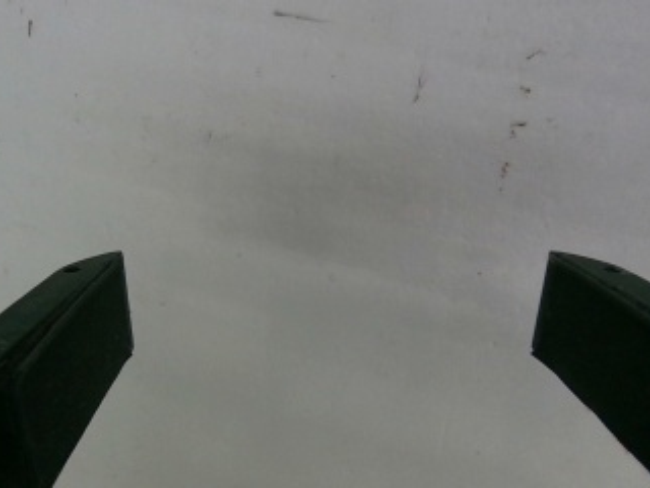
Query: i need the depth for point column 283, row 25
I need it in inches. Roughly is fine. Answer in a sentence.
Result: In camera coordinates, point column 283, row 25 has a depth of 5 in.
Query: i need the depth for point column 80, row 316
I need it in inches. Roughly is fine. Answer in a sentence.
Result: In camera coordinates, point column 80, row 316 has a depth of 3 in.
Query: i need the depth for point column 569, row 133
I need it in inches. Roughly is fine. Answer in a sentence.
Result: In camera coordinates, point column 569, row 133 has a depth of 5 in.
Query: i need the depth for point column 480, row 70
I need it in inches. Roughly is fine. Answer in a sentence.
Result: In camera coordinates, point column 480, row 70 has a depth of 5 in.
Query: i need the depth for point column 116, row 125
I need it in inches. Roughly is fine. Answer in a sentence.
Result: In camera coordinates, point column 116, row 125 has a depth of 5 in.
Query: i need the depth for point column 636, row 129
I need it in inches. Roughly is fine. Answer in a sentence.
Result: In camera coordinates, point column 636, row 129 has a depth of 5 in.
